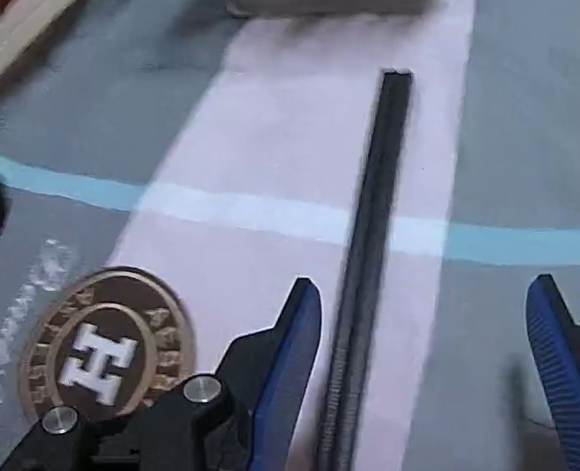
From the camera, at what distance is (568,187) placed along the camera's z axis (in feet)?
0.537

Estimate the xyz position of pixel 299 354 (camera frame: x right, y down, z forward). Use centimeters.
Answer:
(0.1, 2.5, 10.7)

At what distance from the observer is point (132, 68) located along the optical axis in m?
0.289

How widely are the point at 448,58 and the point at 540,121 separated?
0.060 metres

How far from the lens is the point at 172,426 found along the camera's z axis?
78 millimetres

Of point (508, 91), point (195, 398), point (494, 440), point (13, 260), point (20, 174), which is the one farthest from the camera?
point (20, 174)

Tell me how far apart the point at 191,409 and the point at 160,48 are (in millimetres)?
263

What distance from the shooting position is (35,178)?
0.254 metres

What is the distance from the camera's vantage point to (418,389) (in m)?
0.143

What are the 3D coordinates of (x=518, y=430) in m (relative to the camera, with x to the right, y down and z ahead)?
(0.059, 0.056, 0.125)

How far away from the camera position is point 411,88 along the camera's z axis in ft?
0.714

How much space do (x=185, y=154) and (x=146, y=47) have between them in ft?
0.362

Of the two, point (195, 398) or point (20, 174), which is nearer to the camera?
point (195, 398)

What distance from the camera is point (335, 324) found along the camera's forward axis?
0.165 metres

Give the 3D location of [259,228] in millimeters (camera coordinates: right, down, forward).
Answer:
(-12, -3, 197)

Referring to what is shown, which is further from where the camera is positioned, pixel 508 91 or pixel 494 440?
pixel 508 91

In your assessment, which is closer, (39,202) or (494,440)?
(494,440)

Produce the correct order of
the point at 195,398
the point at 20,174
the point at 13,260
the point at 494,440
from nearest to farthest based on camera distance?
the point at 195,398
the point at 494,440
the point at 13,260
the point at 20,174

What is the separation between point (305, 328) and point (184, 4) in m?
0.279

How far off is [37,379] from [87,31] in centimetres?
24.4

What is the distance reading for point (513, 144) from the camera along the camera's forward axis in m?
0.183

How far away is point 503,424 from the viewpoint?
0.127m

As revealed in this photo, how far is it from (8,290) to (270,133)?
0.479 feet
